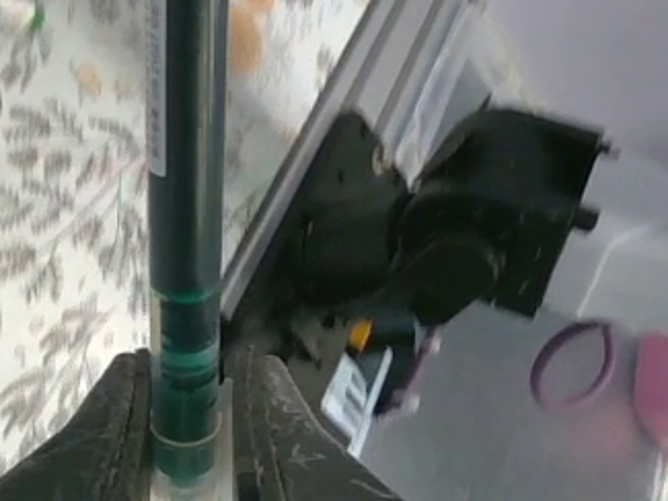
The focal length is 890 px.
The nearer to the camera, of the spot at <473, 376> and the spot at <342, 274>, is the spot at <342, 274>.
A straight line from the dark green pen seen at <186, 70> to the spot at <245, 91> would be 37.4 cm long.
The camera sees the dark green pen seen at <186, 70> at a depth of 10.0 cm.
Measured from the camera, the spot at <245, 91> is 46.7 cm away.
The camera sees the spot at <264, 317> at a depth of 44.0 cm.
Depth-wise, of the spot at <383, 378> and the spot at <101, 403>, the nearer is the spot at <101, 403>.
